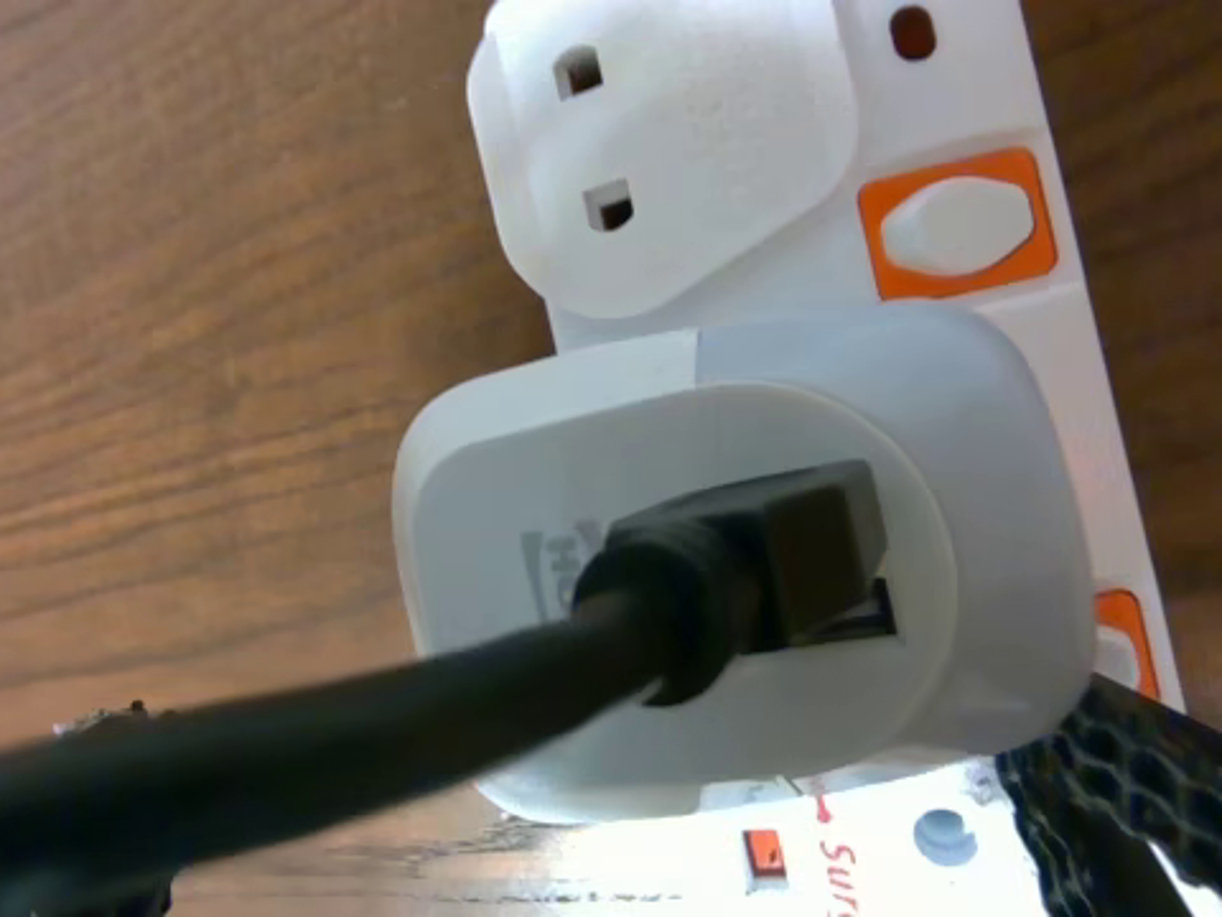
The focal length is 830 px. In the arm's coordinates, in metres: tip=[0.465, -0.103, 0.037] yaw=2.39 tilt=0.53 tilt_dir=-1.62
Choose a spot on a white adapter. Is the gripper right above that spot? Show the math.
White adapter: at (637, 421)
Where the gripper would land: (550, 758)
Offset right in the image ≈ 0.014 m
Offset up in the image ≈ 0.038 m
Image right, in the arm's axes = (cos(yaw), sin(yaw)) = (cos(2.39), sin(2.39)) = (-0.731, 0.683)
Image up, in the arm's axes = (-sin(yaw), cos(yaw)) = (-0.683, -0.731)
Move = offset right × image right + offset up × image up = 0.014 × (-0.731, 0.683) + 0.038 × (-0.683, -0.731) = (-0.036, -0.018) m
New position = tip + move = (0.465, -0.103) + (-0.036, -0.018) = (0.429, -0.121) m
Length of the move = √((-0.036)² + (-0.018)²) = 0.040 m
Lined up (within 0.02 m)? 0.040 ≥ 0.02, so no
